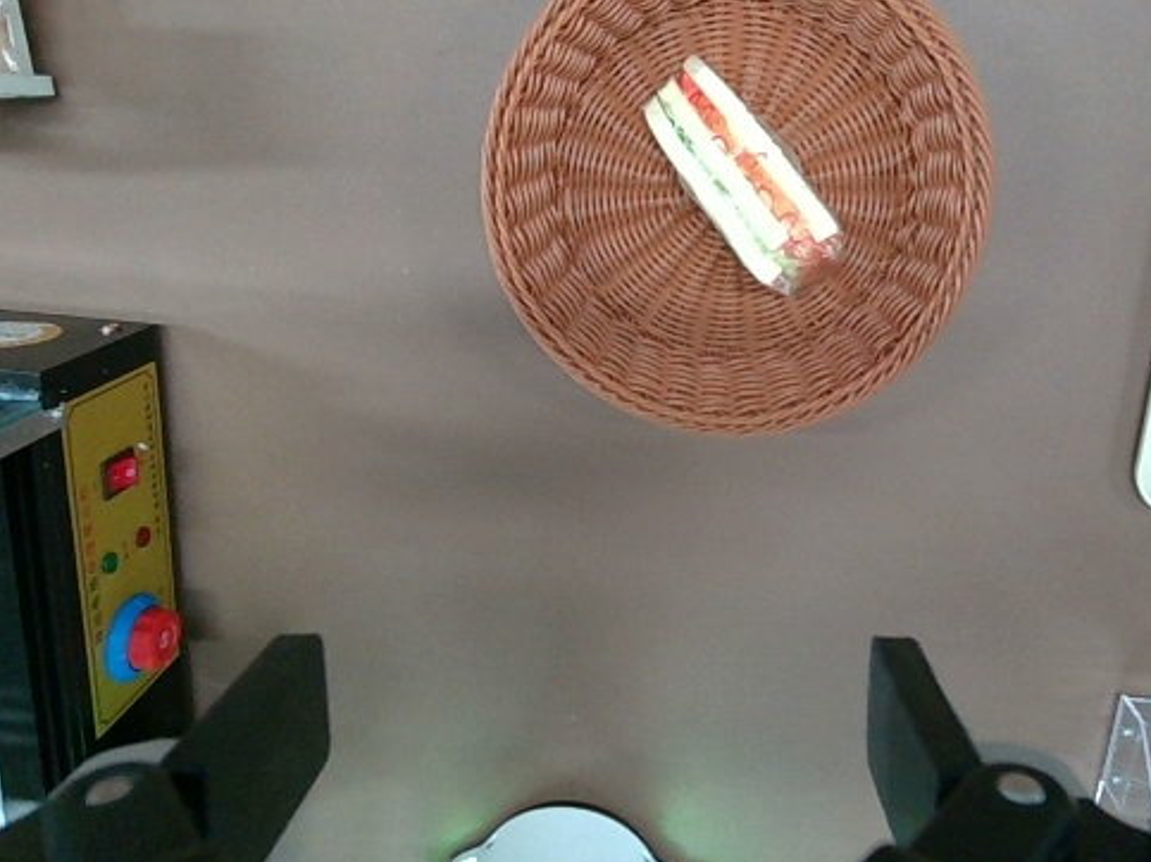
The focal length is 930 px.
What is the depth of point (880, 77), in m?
0.547
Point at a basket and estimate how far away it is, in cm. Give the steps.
Location: (544, 248)
Opposite edges: (482, 177), (992, 177)
Span in the image = 992 − 482 = 510 px
True span ≈ 29.2 cm
Depth = focal length × true span ÷ span in the image = 930 × 29.2 ÷ 510 = 53.2 cm
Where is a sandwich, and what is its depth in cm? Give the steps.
Location: (739, 175)
Opposite edges: (699, 206), (779, 146)
Span in the image = √((779 − 699)² + (206 − 146)²) = 100 px
True span ≈ 5.2 cm
Depth = focal length × true span ÷ span in the image = 930 × 5.2 ÷ 100 = 48.4 cm
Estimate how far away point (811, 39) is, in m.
0.546
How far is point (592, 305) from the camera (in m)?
0.591
